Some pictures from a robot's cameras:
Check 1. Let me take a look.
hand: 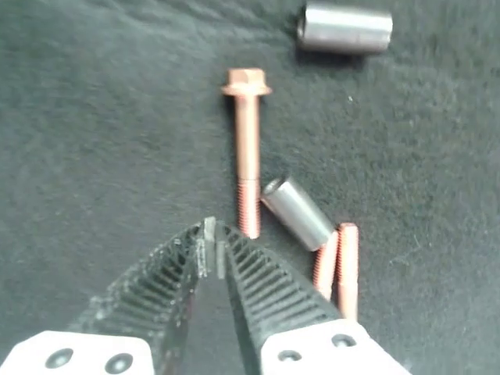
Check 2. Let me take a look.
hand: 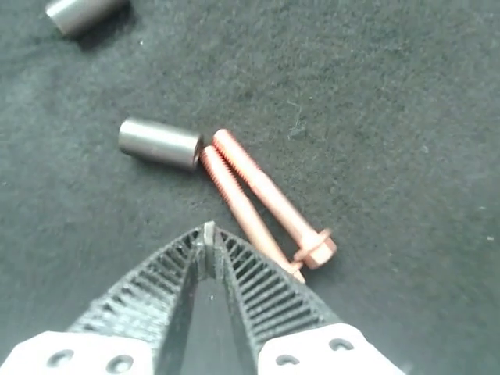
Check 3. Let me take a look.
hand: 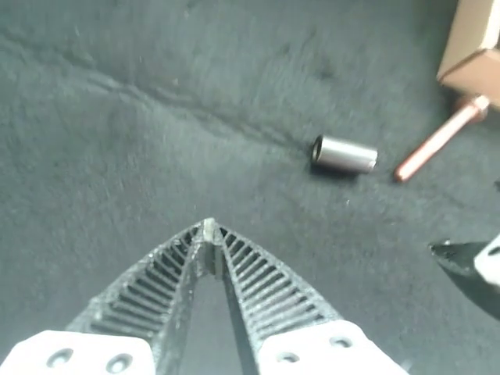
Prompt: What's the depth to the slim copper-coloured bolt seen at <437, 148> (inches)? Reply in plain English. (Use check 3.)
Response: The depth is 8.3in.

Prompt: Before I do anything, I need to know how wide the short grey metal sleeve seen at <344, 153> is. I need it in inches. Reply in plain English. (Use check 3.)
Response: Close to 0.7in.

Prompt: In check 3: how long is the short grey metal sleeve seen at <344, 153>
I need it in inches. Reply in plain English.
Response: 1.4in, roughly.

